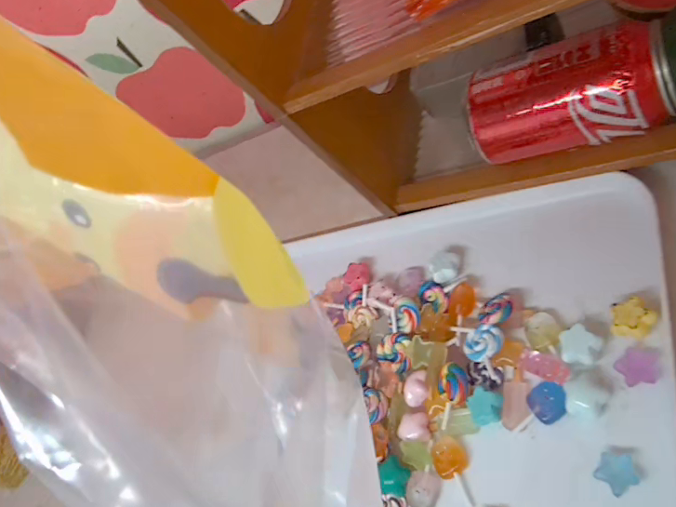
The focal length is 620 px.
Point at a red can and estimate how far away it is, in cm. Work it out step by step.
Pixel: (574, 92)
Edge pixels: (554, 44), (581, 146)
Size in the image = sqrt((581 - 554)^2 + (146 - 44)^2) = 106 px
Real size: about 6.2 cm
Distance = focal length * real size / size in the image = 620 * 6.2 / 106 = 36.3 cm
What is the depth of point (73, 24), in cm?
72.3
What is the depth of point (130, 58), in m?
0.743
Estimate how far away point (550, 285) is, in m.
0.406
